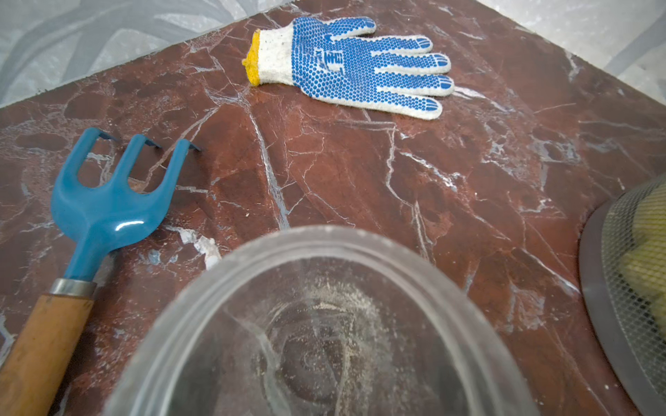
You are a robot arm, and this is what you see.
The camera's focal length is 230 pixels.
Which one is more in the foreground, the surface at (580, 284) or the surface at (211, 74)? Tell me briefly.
The surface at (580, 284), I think.
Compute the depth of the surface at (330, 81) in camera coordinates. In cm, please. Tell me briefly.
22.8 centimeters or so.
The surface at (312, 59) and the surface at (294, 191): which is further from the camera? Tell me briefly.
That's the surface at (312, 59).
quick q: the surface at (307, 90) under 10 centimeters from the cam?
nope
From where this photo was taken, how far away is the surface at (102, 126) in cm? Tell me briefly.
20.1 centimeters or so.
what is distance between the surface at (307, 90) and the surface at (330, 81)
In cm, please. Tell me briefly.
I'd say 2.4 centimeters.
